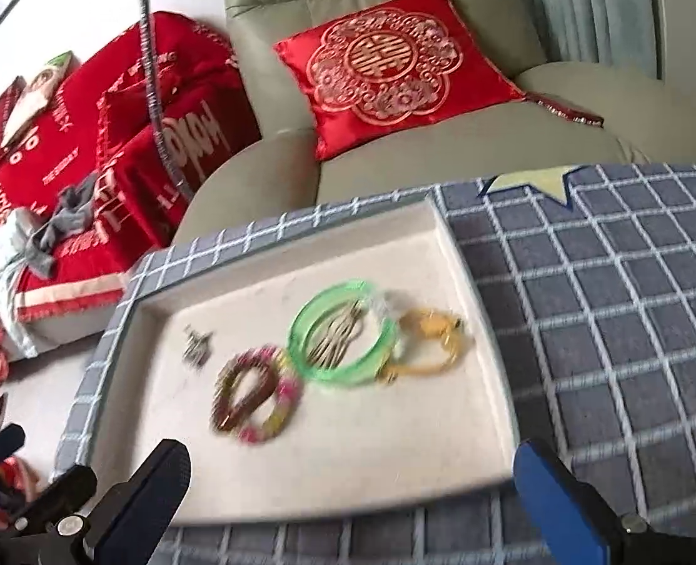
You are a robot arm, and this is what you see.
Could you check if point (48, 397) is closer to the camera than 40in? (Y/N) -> N
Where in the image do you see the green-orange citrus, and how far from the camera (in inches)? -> I can't tell, because I don't see any green-orange citrus.
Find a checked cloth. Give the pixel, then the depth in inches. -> (641, 344), 7.1in
